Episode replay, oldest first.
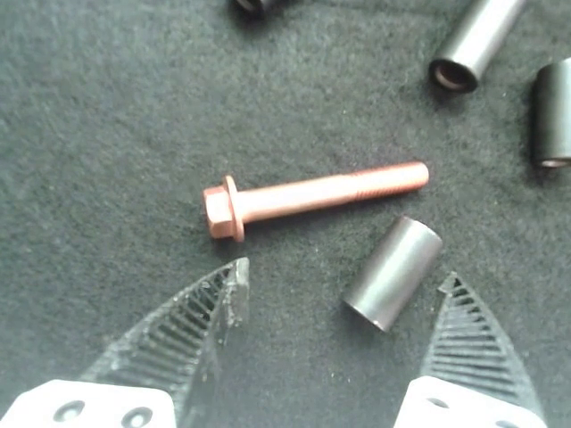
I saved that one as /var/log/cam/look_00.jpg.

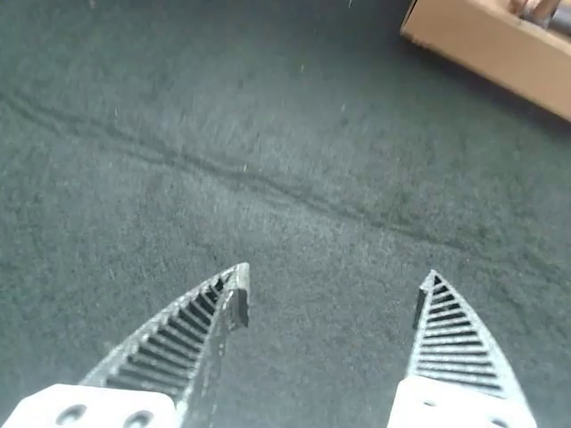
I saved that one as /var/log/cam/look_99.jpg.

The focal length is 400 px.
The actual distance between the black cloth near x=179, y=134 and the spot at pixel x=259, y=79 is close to 0.075 m.
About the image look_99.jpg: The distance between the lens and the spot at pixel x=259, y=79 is 0.283 m.
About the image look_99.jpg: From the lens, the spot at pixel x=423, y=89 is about 0.292 m away.
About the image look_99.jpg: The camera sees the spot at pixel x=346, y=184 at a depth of 0.235 m.
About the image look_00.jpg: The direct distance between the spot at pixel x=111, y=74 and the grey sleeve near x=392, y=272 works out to 0.132 m.
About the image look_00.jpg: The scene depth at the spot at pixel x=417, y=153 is 0.164 m.
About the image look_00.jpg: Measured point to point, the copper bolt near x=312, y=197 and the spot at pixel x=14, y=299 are 0.114 m apart.
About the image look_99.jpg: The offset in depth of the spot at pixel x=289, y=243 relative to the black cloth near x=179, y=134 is -0.037 m.
